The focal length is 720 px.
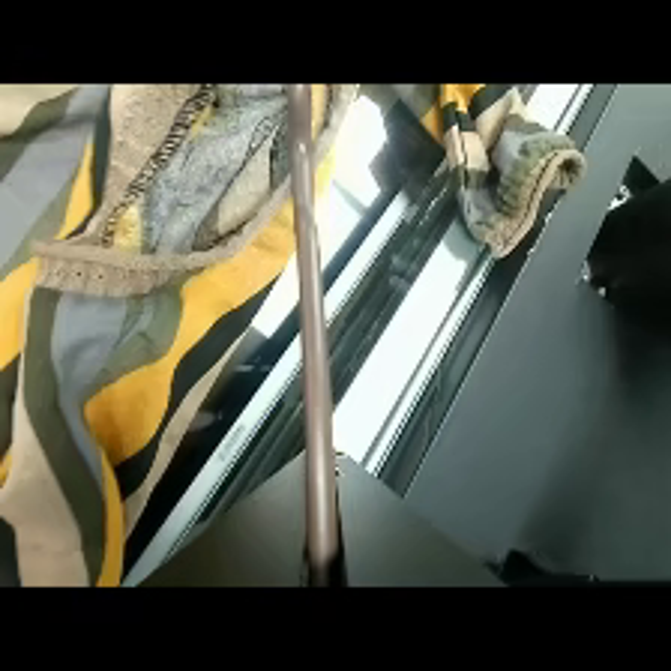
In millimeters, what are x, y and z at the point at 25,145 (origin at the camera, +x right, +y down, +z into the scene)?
(-140, -99, 351)

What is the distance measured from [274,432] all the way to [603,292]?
281mm

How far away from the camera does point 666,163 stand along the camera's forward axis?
54.8 centimetres

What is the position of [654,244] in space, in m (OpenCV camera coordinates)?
(0.220, -0.067, 0.464)

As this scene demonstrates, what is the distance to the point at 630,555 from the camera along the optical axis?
0.454 meters

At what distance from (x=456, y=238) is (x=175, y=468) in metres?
0.243

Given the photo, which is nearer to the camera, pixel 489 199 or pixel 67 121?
pixel 67 121

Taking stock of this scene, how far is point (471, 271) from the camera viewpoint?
1.516 feet

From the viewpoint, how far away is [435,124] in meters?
0.498

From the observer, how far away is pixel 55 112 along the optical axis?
1.168ft

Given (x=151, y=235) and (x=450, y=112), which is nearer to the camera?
(x=151, y=235)

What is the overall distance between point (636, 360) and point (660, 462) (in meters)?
0.073

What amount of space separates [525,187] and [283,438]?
25.3cm

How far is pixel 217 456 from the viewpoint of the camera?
1.156 feet

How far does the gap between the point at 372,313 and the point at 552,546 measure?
6.86 inches

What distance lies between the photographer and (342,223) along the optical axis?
43.5cm

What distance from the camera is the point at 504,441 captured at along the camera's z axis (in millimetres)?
430

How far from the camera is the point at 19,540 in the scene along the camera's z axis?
0.972ft

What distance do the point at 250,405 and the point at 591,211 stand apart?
0.293 meters

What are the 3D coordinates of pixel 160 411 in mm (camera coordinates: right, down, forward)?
(-71, 30, 337)
